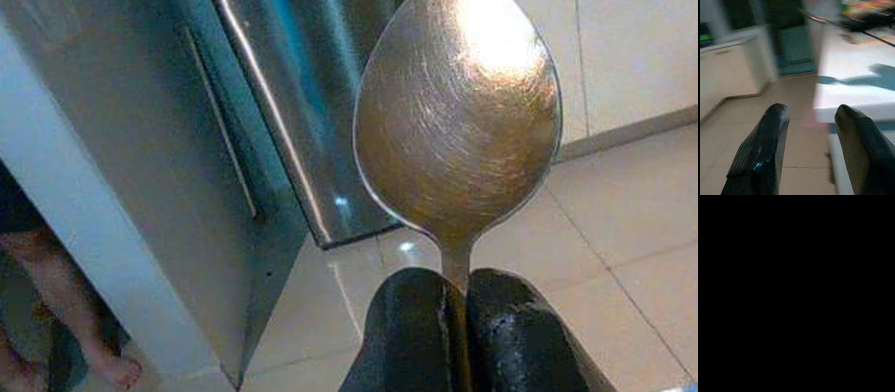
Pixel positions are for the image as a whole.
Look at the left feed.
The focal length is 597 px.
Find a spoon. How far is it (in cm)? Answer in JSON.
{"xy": [456, 108], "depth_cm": 12.2}
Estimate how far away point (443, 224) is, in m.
0.12
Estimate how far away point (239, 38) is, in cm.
122.6
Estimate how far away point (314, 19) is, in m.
1.22
